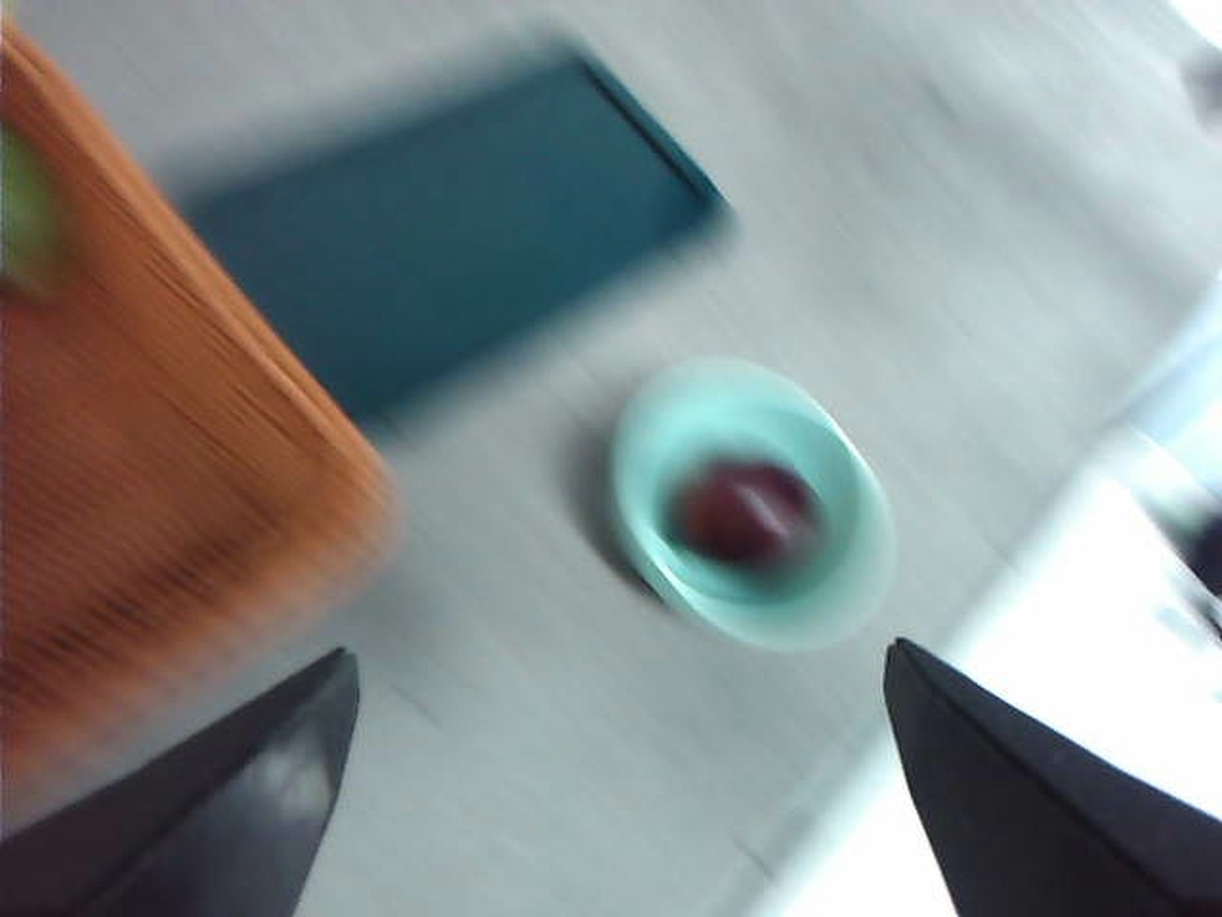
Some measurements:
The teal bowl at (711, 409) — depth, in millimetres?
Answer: 419
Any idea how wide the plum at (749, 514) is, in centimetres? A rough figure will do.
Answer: 7
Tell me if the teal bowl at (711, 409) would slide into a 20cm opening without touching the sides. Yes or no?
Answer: yes
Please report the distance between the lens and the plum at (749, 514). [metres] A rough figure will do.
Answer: 0.39
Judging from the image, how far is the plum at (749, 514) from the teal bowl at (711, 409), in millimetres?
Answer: 61
